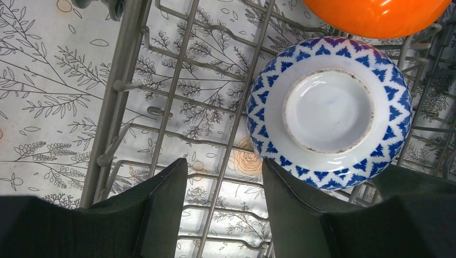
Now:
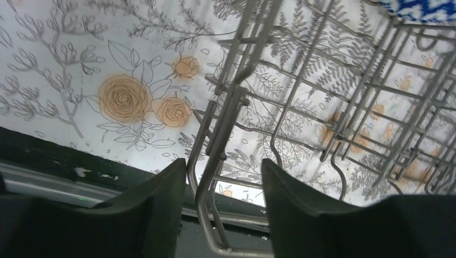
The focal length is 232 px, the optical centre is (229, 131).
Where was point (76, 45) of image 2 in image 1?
out of view
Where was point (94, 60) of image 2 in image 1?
out of view
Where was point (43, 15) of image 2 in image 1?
out of view
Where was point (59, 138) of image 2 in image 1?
out of view
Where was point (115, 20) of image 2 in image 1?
out of view
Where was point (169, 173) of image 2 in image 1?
on the gripper
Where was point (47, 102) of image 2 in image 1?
out of view
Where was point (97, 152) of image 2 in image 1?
out of view
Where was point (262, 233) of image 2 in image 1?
out of view
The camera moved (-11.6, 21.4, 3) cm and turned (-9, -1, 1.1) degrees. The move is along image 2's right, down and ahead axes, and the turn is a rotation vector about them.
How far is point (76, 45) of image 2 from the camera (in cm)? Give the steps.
Match in image 1: out of view, so can't triangulate
Depth by eye ~ 16.5 cm
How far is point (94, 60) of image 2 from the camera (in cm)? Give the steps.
Match in image 1: out of view, so can't triangulate
Depth by eye ~ 17.1 cm
